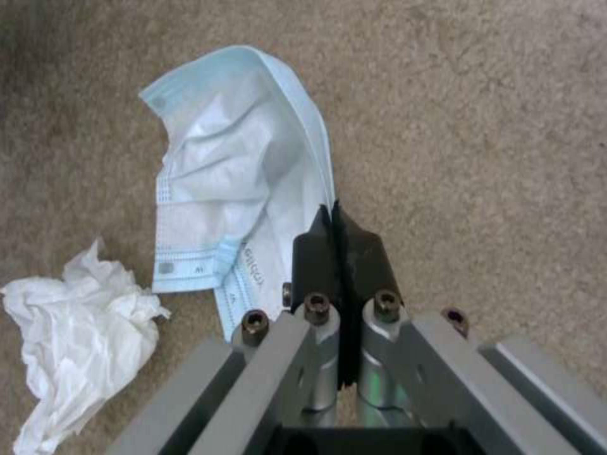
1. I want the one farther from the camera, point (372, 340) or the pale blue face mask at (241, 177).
The pale blue face mask at (241, 177).
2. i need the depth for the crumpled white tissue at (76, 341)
~0.132 m.
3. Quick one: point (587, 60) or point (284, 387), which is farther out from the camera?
Point (587, 60).
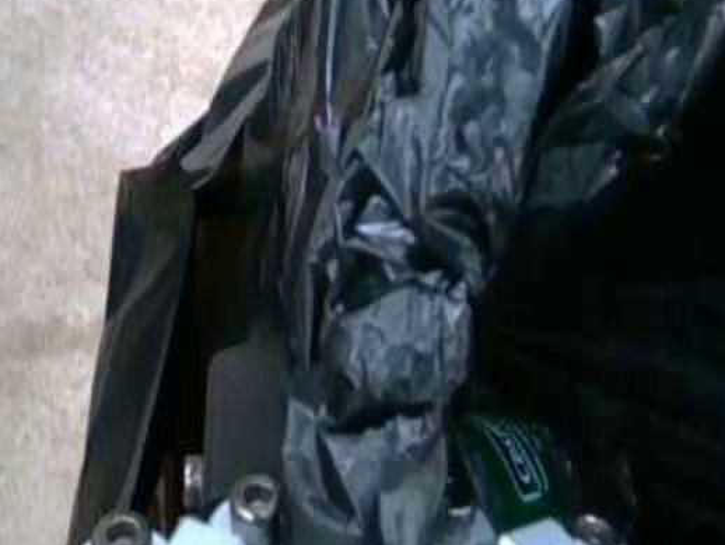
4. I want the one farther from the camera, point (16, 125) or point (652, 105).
Point (16, 125).
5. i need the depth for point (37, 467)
~0.438 m.
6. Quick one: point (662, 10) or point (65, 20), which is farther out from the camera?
Point (65, 20).
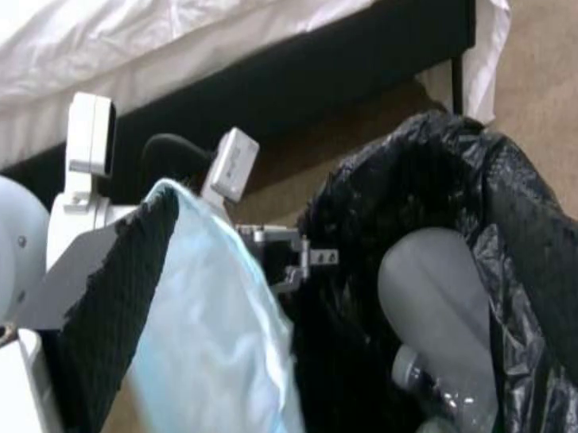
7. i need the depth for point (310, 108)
~0.886 m.
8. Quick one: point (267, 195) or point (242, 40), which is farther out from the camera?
Point (267, 195).
